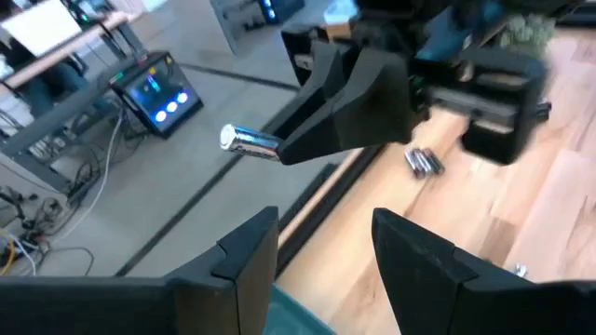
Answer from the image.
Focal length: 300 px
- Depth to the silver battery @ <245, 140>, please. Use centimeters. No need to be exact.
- 15 cm.
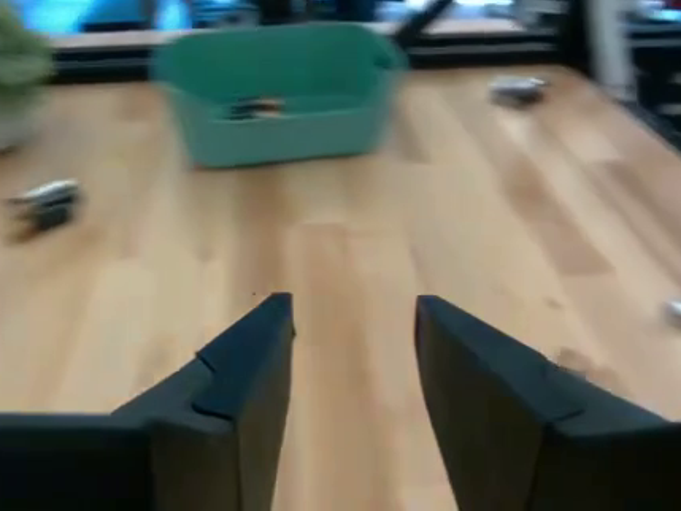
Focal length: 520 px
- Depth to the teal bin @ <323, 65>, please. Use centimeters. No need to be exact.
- 54 cm.
